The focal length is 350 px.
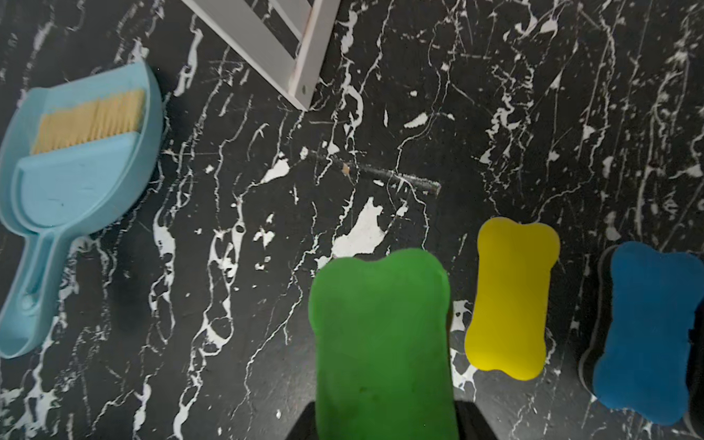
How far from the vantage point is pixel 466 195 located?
200 millimetres

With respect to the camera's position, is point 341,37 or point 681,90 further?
point 341,37

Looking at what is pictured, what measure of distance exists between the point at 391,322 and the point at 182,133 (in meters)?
0.252

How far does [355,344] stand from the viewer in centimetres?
8.9

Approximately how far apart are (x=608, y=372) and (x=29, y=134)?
1.439 feet

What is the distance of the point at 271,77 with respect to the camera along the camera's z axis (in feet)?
0.700

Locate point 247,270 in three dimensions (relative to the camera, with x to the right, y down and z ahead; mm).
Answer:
(-69, 32, 247)

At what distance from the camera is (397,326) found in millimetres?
88

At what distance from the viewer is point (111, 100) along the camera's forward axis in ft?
0.990

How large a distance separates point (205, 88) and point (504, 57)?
21.6cm

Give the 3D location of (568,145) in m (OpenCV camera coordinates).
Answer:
(0.121, -0.039, 0.183)

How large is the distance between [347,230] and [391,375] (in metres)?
0.143

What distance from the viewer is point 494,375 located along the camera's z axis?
0.183 metres

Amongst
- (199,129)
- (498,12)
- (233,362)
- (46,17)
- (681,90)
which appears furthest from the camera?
(46,17)

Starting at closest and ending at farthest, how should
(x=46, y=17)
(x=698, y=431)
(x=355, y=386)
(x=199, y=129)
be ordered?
(x=355, y=386) < (x=698, y=431) < (x=199, y=129) < (x=46, y=17)

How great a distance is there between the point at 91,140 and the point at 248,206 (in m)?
0.140

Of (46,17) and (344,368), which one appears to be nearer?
(344,368)

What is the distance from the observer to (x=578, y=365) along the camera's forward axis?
16.8 cm

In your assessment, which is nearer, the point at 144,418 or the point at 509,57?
the point at 509,57

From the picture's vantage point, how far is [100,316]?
0.943ft

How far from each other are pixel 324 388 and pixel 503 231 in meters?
0.124

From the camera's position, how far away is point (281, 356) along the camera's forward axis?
22.9 centimetres

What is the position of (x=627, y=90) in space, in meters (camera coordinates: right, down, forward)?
(0.151, -0.066, 0.175)
